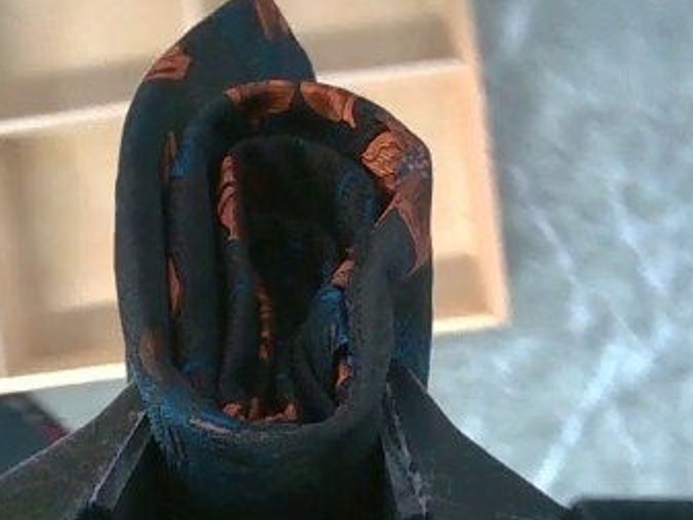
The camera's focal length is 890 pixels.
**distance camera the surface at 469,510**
Approx. 3.1 inches.

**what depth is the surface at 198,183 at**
Approx. 5.1 inches.

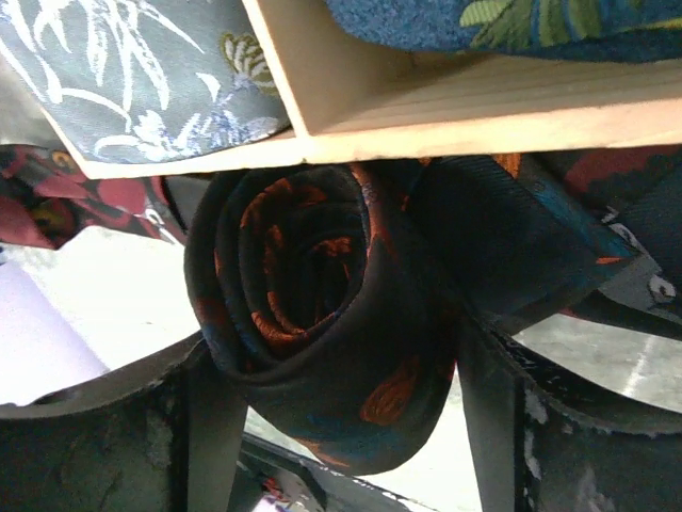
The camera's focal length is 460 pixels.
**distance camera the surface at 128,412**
Approx. 2.8 inches.

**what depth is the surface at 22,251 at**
Approx. 20.1 inches.

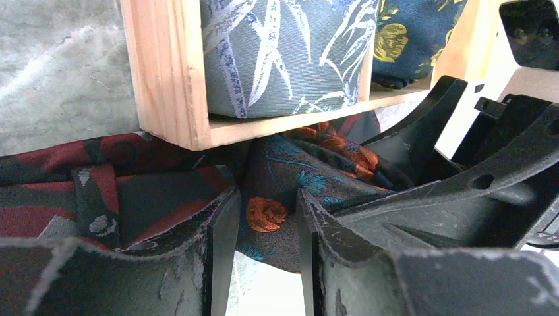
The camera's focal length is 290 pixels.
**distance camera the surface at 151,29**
Approx. 3.8 inches.

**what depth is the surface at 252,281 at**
Approx. 8.2 inches.

